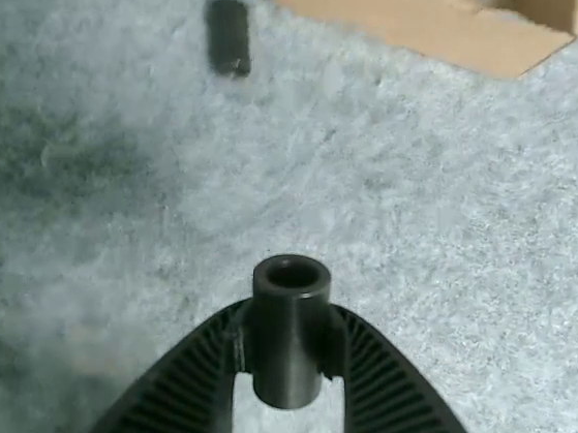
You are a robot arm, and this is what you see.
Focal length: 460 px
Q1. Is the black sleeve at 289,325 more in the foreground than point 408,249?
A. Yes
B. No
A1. A

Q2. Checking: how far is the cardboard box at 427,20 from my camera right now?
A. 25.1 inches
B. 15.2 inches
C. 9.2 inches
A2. C

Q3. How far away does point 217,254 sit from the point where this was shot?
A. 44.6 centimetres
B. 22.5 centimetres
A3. B

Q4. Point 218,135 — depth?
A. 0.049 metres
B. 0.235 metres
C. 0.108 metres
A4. B

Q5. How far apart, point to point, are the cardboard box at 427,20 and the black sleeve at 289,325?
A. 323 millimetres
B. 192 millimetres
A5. B

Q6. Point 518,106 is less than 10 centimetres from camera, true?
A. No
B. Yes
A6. A

